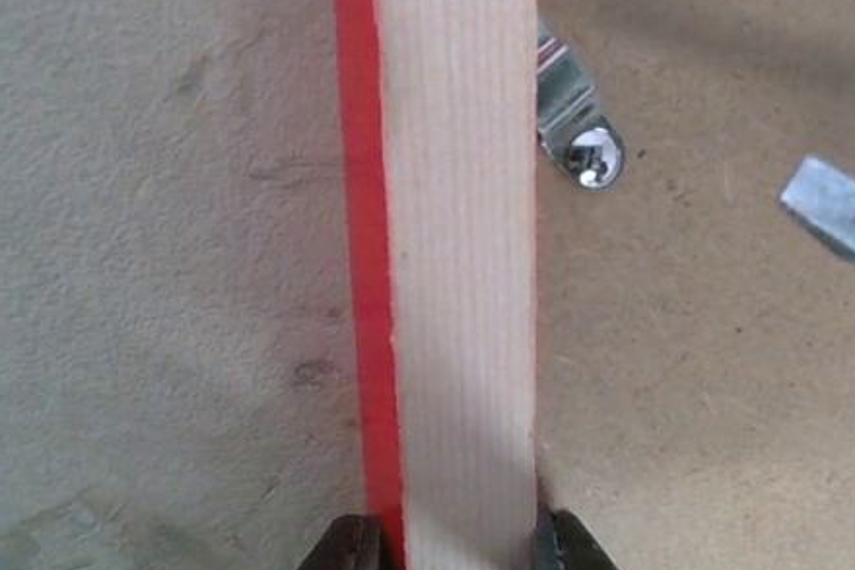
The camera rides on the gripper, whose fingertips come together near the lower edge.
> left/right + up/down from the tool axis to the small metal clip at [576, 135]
Right: 1.3 centimeters / up: 5.0 centimeters
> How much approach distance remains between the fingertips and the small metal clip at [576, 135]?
1.4 centimeters
